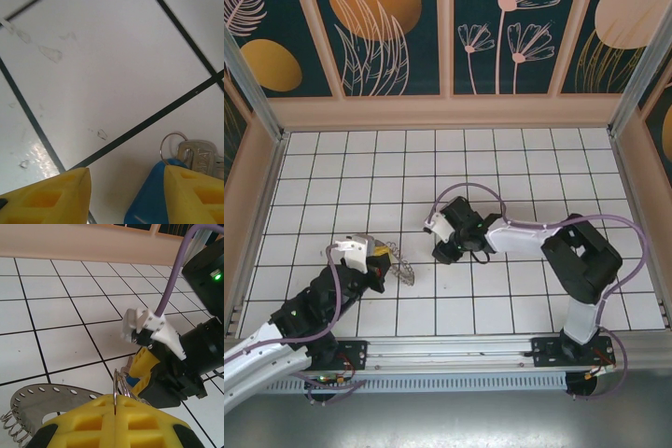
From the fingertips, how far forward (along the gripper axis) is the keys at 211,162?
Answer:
Roughly 14 mm
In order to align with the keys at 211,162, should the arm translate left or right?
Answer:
Right
